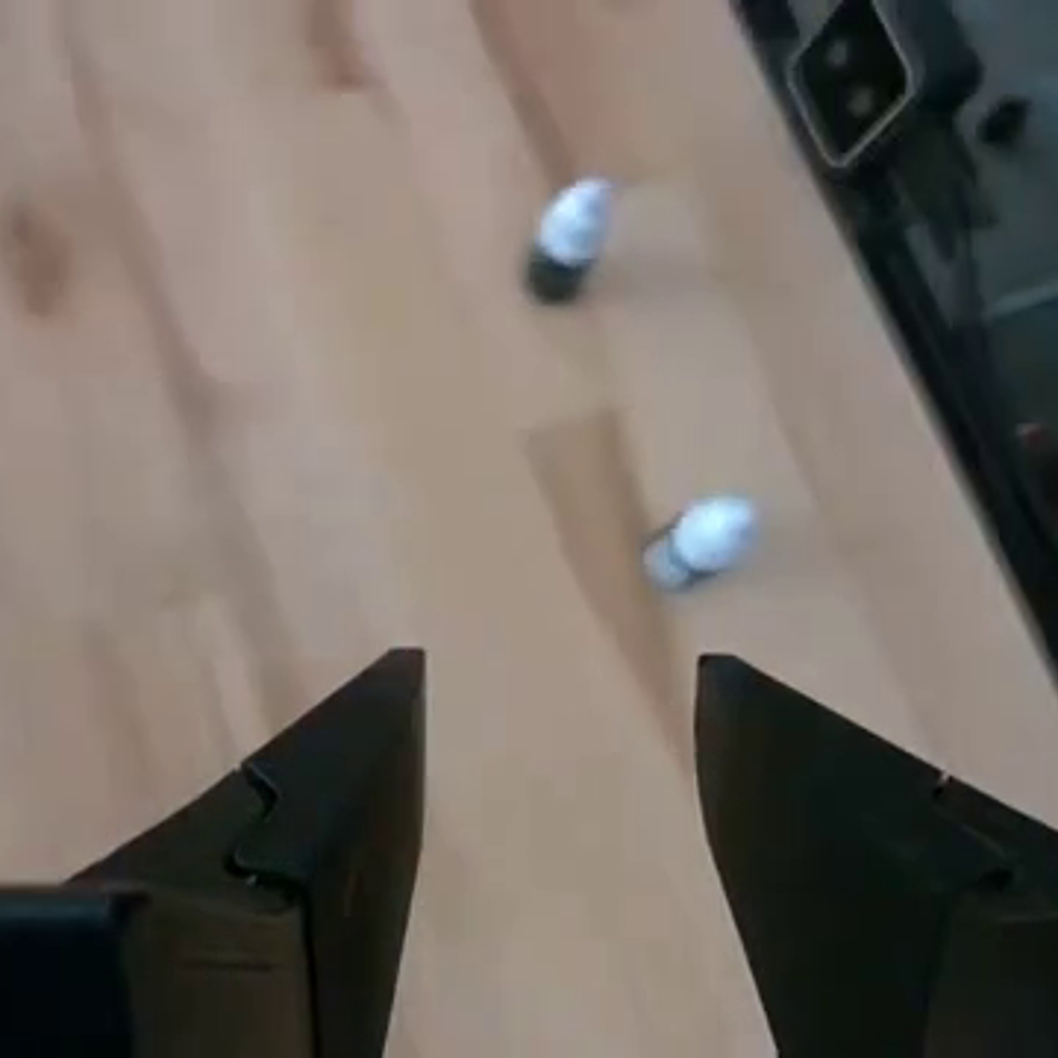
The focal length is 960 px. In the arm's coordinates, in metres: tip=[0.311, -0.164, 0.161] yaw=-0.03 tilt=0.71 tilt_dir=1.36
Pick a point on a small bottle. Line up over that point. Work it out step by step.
Small bottle: at (571, 239)
Going straight down, the gripper lands at: (445, 807)
Offset right in the picture ≈ 0.029 m
Offset up in the picture ≈ 0.149 m
Picture right, in the arm's axes = (cos(yaw), sin(yaw)) = (cos(-0.03), sin(-0.03)) = (1.000, -0.030)
Picture up, in the arm's axes = (-sin(yaw), cos(yaw)) = (0.030, 1.000)
Move = offset right × picture right + offset up × picture up = 0.029 × (1.000, -0.030) + 0.149 × (0.030, 1.000) = (0.033, 0.148) m
Goal = tip + move = (0.311, -0.164) + (0.033, 0.148) = (0.344, -0.016) m
Length of the move = √(0.033² + 0.148²) = 0.152 m
Lined up before the move (within 0.02 m)? 0.152 ≥ 0.02, so no
